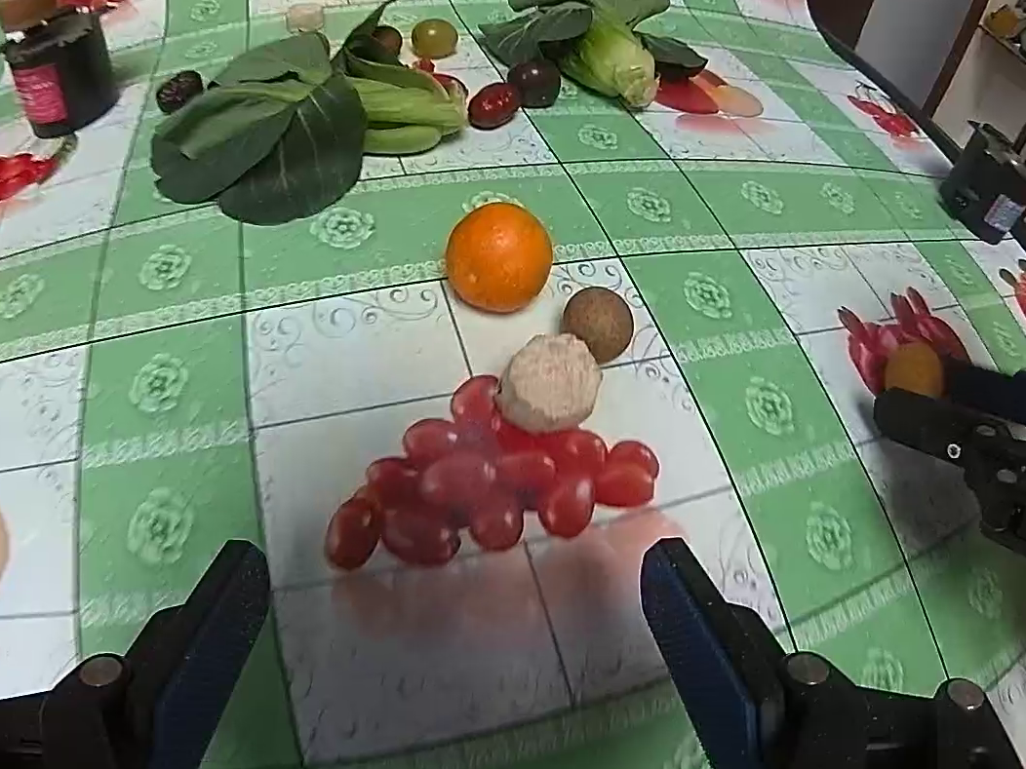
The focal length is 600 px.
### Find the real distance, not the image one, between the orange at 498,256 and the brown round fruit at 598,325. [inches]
1.4 inches

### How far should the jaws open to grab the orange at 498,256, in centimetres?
3.3 centimetres

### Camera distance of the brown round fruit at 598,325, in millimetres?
174 millimetres

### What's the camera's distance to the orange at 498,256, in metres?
0.175 metres

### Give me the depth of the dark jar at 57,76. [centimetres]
22.8 centimetres

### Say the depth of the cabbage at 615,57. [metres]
0.261 metres

